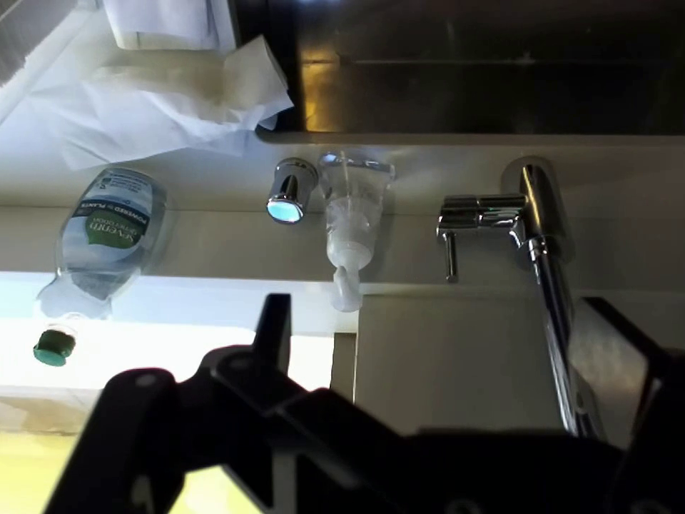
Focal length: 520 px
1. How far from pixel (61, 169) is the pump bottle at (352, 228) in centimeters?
35.3
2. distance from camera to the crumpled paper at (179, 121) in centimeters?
47.3
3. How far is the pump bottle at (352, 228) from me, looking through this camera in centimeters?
47.7
